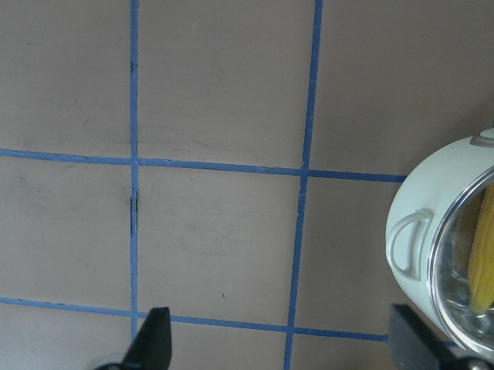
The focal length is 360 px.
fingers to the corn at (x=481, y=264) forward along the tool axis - 10.0 in.
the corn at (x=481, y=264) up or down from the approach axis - Down.
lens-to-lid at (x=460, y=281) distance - 17.2 in.
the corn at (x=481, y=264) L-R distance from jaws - Right by 10.3 in.
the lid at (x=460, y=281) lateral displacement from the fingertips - Right by 9.7 in.
